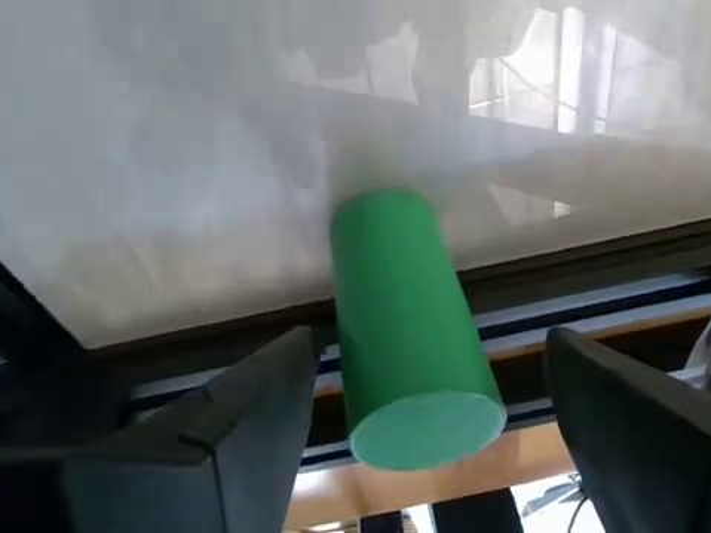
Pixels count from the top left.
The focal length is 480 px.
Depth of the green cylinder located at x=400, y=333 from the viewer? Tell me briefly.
Roughly 10.1 cm.
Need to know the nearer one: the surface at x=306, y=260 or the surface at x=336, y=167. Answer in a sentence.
I'd say the surface at x=336, y=167.
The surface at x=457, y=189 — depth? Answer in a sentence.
I'd say 12.9 cm.
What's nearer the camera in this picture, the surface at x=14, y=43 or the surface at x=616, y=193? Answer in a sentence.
That's the surface at x=14, y=43.
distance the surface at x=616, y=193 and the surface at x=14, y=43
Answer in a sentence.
It's about 14.8 cm.
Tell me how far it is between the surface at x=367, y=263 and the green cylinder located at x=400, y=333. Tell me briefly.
~2.1 cm
